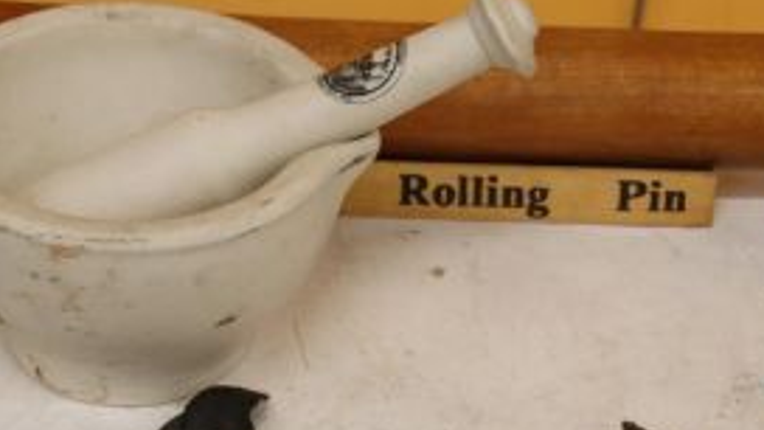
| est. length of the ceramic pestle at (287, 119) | 16.4 centimetres |
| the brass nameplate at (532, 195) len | 12.7 centimetres |
